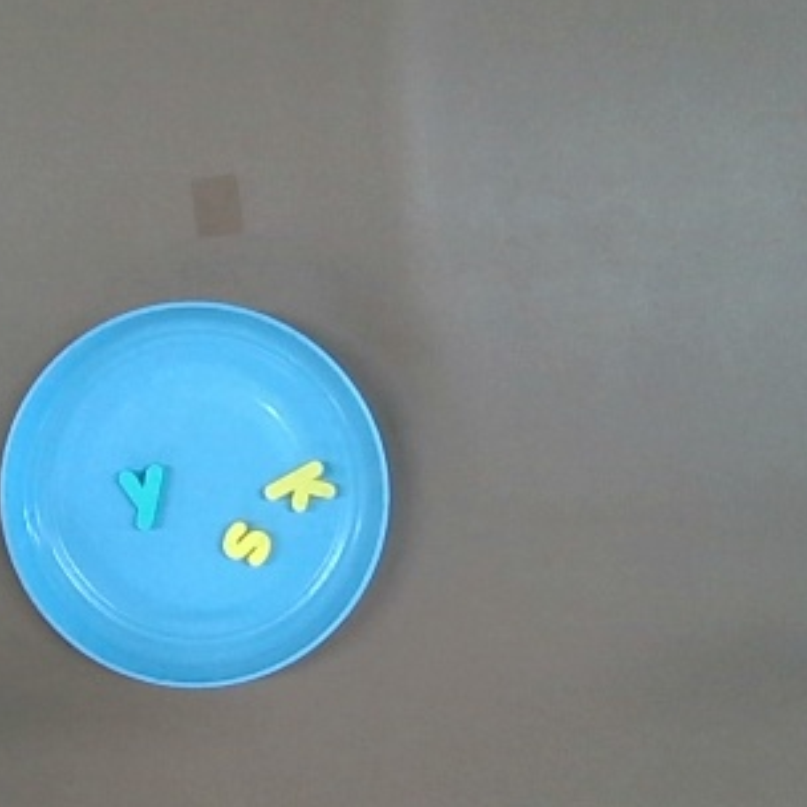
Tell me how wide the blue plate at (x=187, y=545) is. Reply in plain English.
Maybe 7.7 in.
